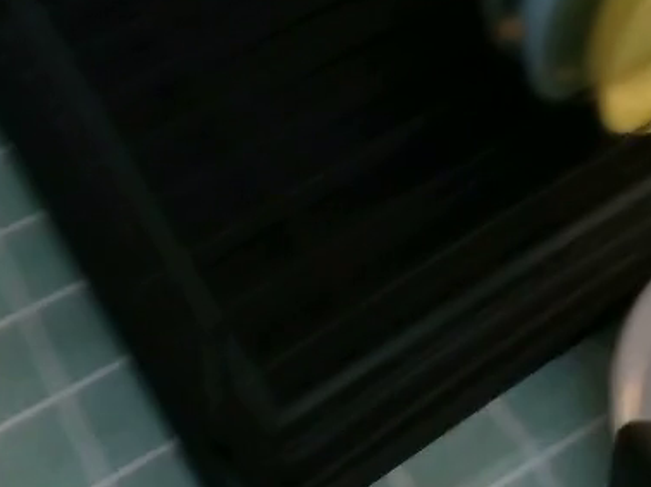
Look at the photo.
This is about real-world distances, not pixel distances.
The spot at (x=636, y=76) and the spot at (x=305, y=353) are 17.4 centimetres apart.
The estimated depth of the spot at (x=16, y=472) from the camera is 41.1 centimetres.
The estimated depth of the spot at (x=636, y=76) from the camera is 42.0 centimetres.
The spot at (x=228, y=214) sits 47.5 centimetres from the camera.
